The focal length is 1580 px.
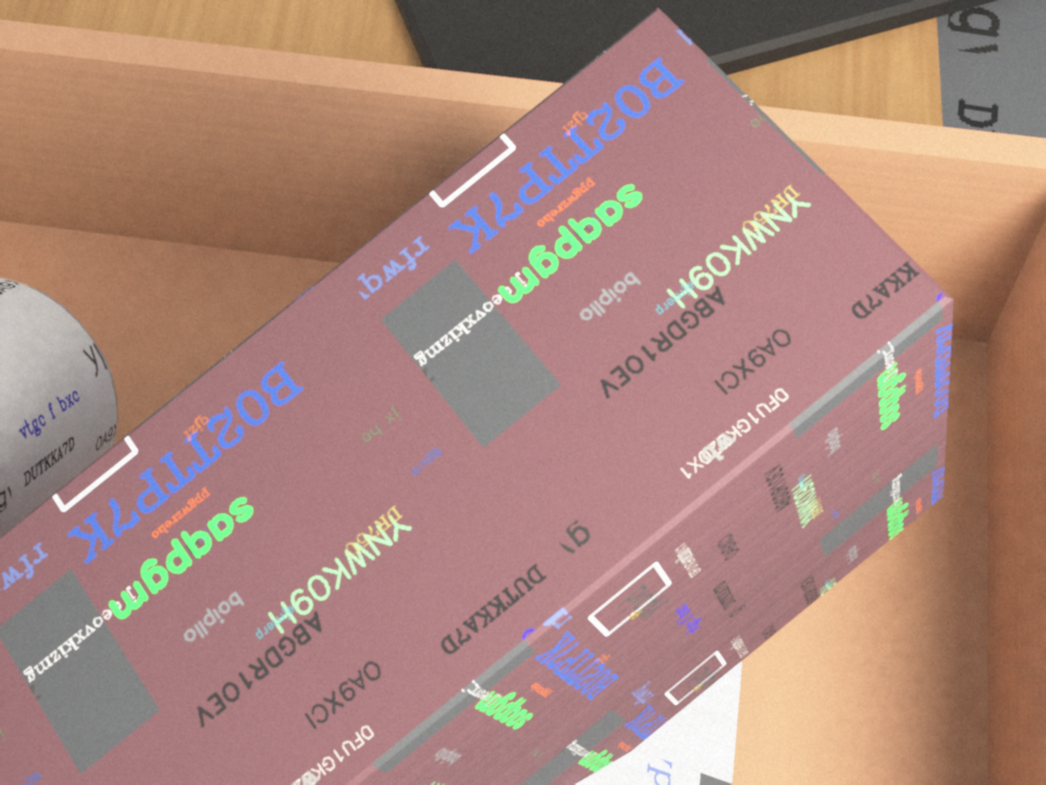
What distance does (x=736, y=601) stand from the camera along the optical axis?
0.825 ft

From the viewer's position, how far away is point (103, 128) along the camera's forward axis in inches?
15.64

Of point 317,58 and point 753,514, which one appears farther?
point 317,58

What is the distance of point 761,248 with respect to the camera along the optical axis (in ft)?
0.686

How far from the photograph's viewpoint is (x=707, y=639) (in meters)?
0.259

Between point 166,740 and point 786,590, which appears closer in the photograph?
point 166,740

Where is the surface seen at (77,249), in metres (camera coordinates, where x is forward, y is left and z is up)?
(0.435, 0.123, 0.039)

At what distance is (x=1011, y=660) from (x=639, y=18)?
22.0cm

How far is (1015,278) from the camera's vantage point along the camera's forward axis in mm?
394

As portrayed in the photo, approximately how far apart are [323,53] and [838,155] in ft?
0.587

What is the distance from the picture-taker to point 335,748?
20.1 cm

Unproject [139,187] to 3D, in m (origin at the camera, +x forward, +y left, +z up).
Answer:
(0.416, 0.101, 0.054)

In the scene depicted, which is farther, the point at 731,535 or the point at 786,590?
the point at 786,590

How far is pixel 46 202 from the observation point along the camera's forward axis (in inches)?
16.89

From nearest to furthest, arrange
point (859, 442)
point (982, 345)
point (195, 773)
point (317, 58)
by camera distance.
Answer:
point (195, 773) < point (859, 442) < point (317, 58) < point (982, 345)

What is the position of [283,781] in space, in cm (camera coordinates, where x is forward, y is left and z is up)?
(20.1, 3.0, -4.9)

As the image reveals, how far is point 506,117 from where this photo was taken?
1.216ft

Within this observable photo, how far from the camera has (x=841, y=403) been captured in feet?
0.674

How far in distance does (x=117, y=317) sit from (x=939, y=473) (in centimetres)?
23.8

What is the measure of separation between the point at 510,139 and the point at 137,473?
0.230 ft

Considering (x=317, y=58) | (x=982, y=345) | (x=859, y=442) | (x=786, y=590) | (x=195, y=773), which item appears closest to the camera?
(x=195, y=773)

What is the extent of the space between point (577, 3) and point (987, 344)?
0.158 m

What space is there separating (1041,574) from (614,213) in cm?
16.7
